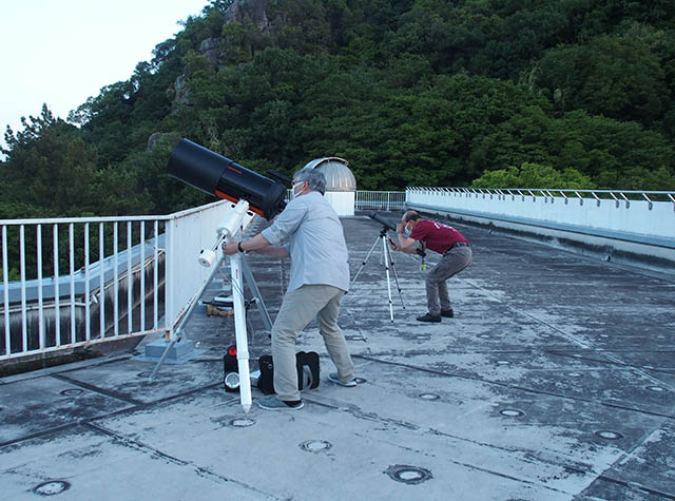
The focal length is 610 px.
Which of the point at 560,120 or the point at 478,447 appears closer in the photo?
the point at 478,447

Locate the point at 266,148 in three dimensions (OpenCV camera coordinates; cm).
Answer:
(-794, -1141, 6838)

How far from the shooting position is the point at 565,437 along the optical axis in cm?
370

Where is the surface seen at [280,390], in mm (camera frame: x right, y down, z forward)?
(-383, 934, 4082)

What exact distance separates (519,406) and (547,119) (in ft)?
174

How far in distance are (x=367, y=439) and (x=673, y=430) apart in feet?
6.31

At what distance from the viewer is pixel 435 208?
1233 inches

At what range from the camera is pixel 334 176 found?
32.7m

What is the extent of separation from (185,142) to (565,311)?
5.40 metres

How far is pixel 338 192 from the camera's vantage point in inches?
1267

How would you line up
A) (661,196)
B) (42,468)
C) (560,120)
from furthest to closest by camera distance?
(560,120)
(661,196)
(42,468)

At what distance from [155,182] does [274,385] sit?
197ft

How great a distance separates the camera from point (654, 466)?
10.8 ft

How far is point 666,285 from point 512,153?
4339 cm

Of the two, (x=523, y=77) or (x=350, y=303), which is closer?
(x=350, y=303)

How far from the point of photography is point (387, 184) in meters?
54.0

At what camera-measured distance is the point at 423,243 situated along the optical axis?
7.41m

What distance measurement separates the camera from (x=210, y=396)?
4.38 meters

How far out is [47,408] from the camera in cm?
406

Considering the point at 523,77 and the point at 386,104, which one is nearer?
the point at 386,104

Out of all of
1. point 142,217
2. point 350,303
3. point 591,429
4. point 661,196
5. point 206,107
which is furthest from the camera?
point 206,107

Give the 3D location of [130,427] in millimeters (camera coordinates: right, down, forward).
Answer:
(-1260, 1077, 3727)

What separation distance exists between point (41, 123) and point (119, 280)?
177ft
